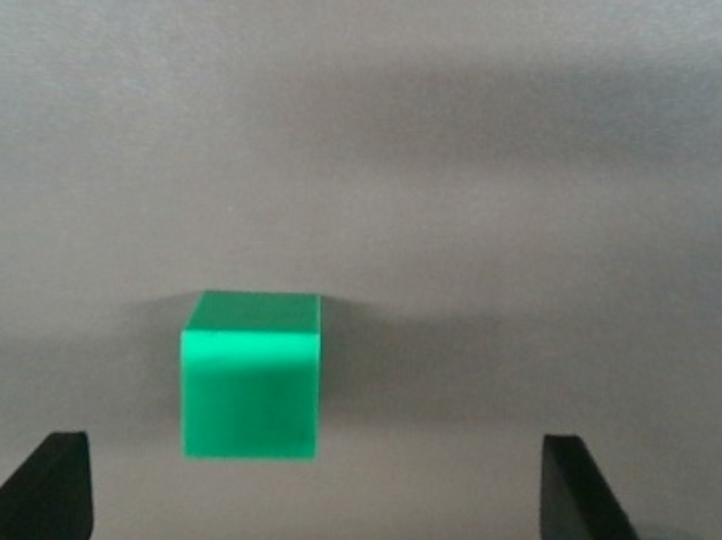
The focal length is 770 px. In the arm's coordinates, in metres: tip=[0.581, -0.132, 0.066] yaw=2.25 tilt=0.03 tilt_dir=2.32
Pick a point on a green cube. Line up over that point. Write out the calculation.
Green cube: at (252, 374)
Going straight down, the gripper lands at: (321, 437)
Error right in the picture ≈ -0.016 m
Error up in the picture ≈ 0.017 m
Picture right, in the arm's axes = (cos(yaw), sin(yaw)) = (cos(2.25), sin(2.25)) = (-0.628, 0.778)
Picture up, in the arm's axes = (-sin(yaw), cos(yaw)) = (-0.778, -0.628)
Move = error right × picture right + error up × picture up = -0.016 × (-0.628, 0.778) + 0.017 × (-0.778, -0.628) = (-0.003, -0.023) m
Goal = tip + move = (0.581, -0.132) + (-0.003, -0.023) = (0.578, -0.155) m
Distance to move = √((-0.003)² + (-0.023)²) = 0.023 m
Lined up before the move (within 0.02 m)? 0.023 ≥ 0.02, so no
